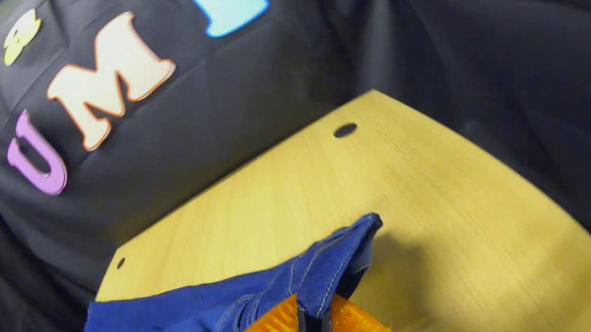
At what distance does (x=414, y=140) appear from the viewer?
366mm

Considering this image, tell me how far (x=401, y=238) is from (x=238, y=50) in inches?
20.87

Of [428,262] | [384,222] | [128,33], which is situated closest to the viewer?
[428,262]

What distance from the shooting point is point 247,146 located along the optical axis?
0.634 m

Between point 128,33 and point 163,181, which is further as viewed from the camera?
point 163,181

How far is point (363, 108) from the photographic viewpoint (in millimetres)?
557

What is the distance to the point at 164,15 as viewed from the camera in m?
0.451

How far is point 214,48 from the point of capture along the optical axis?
1.675ft

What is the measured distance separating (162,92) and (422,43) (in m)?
0.660

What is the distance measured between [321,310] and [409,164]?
277 millimetres

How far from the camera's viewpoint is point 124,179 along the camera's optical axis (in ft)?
2.004

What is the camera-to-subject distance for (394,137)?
0.400 m

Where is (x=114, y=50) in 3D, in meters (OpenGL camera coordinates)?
(-0.449, 0.333, -0.459)

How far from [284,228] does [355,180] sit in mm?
129

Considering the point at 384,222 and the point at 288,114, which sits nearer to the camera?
the point at 384,222

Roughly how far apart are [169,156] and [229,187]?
189 millimetres

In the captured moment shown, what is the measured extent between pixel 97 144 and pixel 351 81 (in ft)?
2.265

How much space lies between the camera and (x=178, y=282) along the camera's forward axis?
39.1 cm

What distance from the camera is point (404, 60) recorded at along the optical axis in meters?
0.580

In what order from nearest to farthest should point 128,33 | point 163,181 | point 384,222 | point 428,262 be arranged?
point 428,262
point 384,222
point 128,33
point 163,181

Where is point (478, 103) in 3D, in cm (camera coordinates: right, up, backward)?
(47.6, 20.0, -54.3)

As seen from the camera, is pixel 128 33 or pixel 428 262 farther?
pixel 128 33

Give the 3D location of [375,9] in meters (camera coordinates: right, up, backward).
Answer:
(0.191, 0.457, -0.520)
